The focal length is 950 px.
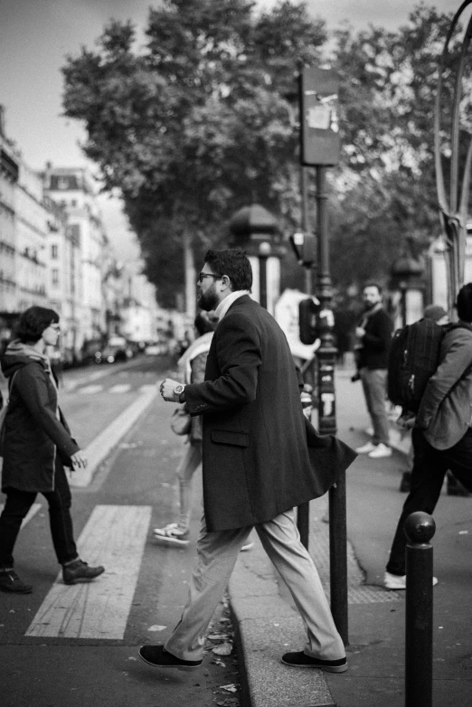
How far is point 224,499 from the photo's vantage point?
3.92 metres

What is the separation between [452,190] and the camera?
29.9ft

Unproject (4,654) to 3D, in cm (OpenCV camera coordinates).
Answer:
(-110, 143, 453)

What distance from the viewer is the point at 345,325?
3394 centimetres

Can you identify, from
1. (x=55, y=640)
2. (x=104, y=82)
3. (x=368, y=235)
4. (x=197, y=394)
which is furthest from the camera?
(x=368, y=235)

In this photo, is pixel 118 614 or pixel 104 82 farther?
pixel 104 82

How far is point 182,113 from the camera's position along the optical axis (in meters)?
32.0

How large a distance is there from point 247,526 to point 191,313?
35.4 meters

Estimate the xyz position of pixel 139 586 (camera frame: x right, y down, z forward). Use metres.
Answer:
(-0.60, 1.46, 5.97)

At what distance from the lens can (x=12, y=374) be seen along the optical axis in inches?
223

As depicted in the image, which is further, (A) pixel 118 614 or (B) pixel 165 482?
(B) pixel 165 482

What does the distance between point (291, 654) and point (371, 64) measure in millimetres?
29194

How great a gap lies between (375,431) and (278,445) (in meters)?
7.23

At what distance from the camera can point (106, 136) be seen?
32094mm

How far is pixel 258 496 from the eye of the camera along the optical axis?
3.92 metres

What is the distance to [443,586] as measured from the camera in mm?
5559

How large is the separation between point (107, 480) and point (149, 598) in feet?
14.9

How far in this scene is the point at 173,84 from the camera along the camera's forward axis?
3192 cm

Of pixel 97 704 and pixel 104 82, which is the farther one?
pixel 104 82

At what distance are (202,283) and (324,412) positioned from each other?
18.9 feet

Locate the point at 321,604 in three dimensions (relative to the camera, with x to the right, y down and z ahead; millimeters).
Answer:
(361, 1060, 4027)

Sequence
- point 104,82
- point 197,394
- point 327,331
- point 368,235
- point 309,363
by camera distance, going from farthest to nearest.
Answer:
point 368,235
point 104,82
point 309,363
point 327,331
point 197,394

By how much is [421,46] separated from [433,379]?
25.9 m
